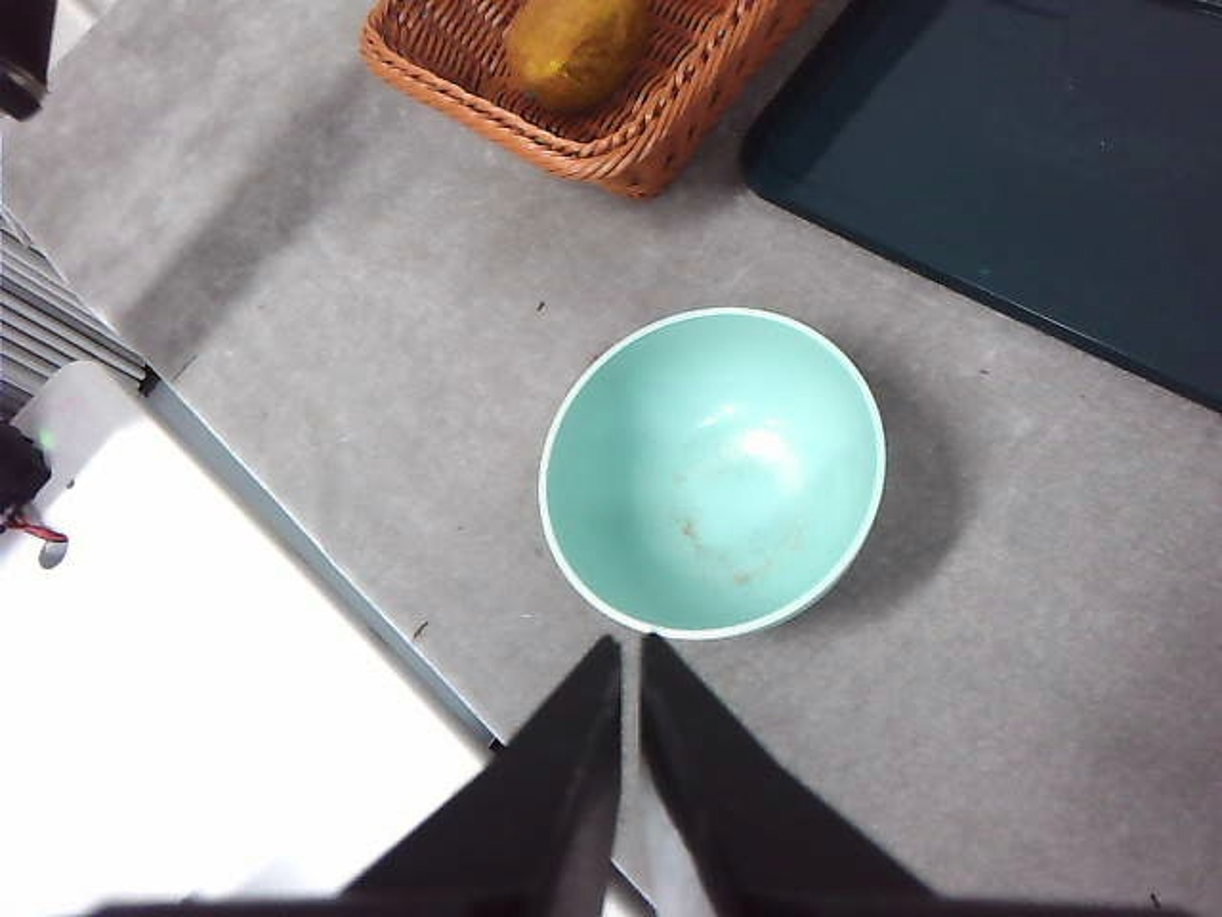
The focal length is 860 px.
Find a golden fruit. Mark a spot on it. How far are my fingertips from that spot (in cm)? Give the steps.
Where the fingertips would meet: at (633, 662), depth ≈ 12.3 cm
Golden fruit: at (573, 44), depth ≈ 39.8 cm
Ahead = object depth − fingertip depth = 39.8 − 12.3 = 27.5 cm
Right of the fingertips ≈ -2.5 cm
Down from the fingertips ≈ -21.9 cm
Straight-line distance = √(ahead² + right² + down²) = √(27.5² + (-2.5)² + (-21.9)²) = 35.2 cm
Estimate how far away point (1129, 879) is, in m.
0.258
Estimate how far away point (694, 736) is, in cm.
9.1
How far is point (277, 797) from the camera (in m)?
0.358
